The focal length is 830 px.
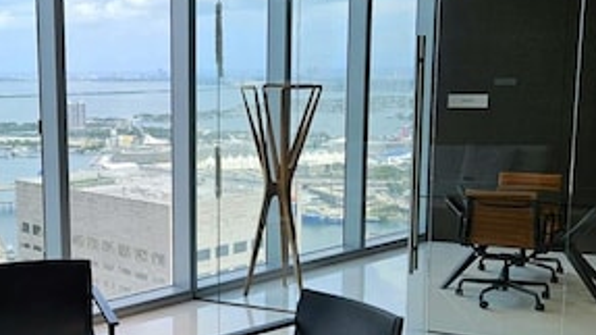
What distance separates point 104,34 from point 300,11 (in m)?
1.42

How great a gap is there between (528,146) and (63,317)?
391 centimetres

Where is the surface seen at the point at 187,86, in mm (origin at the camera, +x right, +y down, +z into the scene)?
(-862, -632, 6474)

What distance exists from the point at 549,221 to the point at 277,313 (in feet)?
6.66

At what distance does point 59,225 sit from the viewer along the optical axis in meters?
5.75

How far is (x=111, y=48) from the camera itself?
5989mm

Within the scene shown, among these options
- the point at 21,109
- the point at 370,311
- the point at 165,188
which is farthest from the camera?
the point at 165,188

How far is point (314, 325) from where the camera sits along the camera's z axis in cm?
420

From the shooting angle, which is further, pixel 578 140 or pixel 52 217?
pixel 578 140

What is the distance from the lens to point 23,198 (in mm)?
5617

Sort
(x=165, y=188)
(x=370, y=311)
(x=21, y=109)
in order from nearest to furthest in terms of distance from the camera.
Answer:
(x=370, y=311), (x=21, y=109), (x=165, y=188)

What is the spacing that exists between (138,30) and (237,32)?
0.75m

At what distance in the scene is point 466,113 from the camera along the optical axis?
6.73 meters

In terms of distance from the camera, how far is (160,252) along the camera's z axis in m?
6.52

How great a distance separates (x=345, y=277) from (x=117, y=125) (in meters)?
2.09

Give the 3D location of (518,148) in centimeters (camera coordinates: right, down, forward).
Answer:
(165, -13, 672)

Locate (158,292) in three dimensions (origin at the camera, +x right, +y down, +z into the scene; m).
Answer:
(-1.10, 0.98, 6.46)

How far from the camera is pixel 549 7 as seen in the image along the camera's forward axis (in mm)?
6828

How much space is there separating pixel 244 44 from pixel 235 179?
103 centimetres

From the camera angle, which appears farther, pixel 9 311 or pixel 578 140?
pixel 578 140

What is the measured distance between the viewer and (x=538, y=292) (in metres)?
6.16

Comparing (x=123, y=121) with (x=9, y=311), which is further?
(x=123, y=121)

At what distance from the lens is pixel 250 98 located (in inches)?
248
